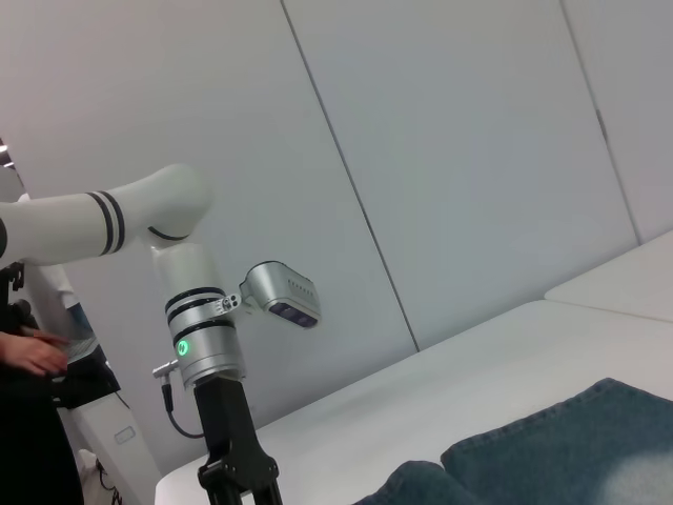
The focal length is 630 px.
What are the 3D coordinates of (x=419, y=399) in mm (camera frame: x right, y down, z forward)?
(91, 172, 756)

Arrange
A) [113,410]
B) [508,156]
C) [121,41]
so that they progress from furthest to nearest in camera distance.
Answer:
[113,410], [508,156], [121,41]

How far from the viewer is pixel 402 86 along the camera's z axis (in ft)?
2.93

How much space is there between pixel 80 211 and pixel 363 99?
1.505 ft

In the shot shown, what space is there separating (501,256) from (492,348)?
7.08 inches

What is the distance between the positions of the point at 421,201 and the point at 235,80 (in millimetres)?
307

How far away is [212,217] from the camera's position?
0.86m

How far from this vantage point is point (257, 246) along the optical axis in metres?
0.87

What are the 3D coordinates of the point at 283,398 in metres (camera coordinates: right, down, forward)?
(-0.083, 0.203, 0.903)

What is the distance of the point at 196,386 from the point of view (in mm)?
526

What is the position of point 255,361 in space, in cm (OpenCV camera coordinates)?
(-12.2, 14.9, 89.1)

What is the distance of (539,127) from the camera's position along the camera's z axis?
0.94 metres

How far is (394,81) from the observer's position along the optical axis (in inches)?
34.99

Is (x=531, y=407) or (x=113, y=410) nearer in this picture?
(x=531, y=407)

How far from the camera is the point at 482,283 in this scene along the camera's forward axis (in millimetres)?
952

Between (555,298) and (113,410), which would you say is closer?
(555,298)

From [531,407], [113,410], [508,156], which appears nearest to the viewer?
[531,407]

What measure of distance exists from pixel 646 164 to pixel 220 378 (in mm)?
763

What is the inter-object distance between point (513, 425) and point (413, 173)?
0.42 m

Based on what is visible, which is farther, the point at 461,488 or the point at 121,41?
the point at 121,41

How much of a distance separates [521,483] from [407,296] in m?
0.44

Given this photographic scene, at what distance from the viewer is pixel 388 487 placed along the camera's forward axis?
575mm

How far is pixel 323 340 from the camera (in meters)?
0.91
